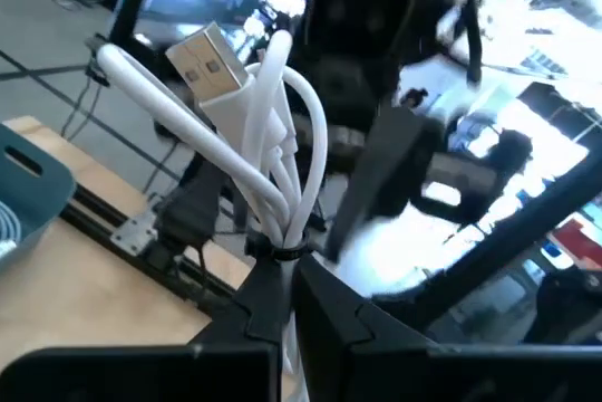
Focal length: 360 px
The metal connector near (206, 63) measures 1.4 centimeters across.
In this image, the depth of the metal connector near (206, 63) is roughly 8.7 centimeters.
